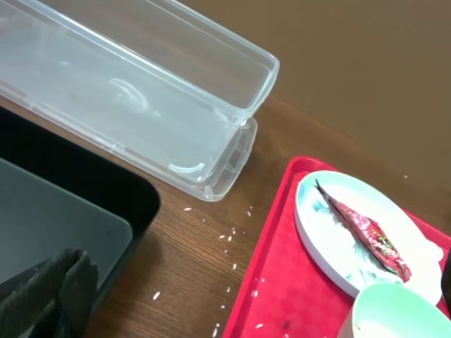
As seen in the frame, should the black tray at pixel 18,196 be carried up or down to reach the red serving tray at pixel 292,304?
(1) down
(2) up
(1)
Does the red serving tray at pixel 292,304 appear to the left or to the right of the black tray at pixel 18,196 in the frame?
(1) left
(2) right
(2)
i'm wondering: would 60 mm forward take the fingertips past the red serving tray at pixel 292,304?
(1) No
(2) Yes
(1)
